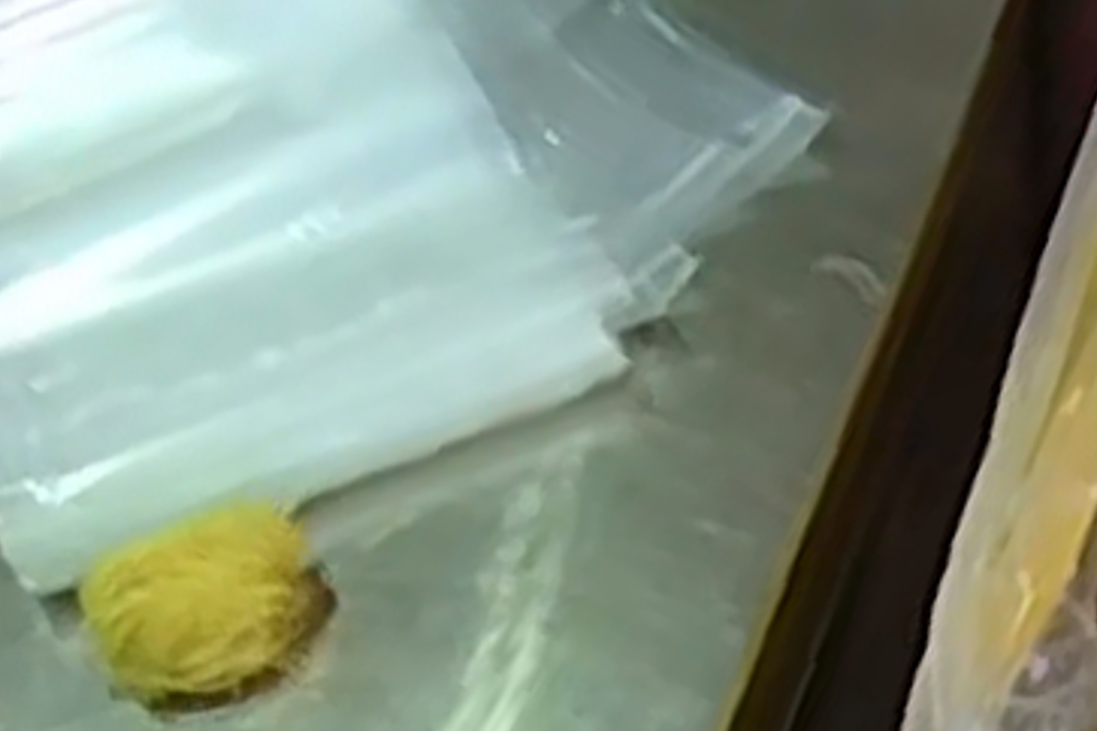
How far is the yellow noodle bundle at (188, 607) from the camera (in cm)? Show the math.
Endpoints: (100, 663), (318, 562)
Actual size ~ 7.1 cm
Size in the image = sqrt((318 - 100)**2 + (663 - 562)**2) = 240 px
Focal length ~ 2160 px
Depth = focal length * actual size / size in the image = 2160 * 7.1 / 240 = 63.9 cm
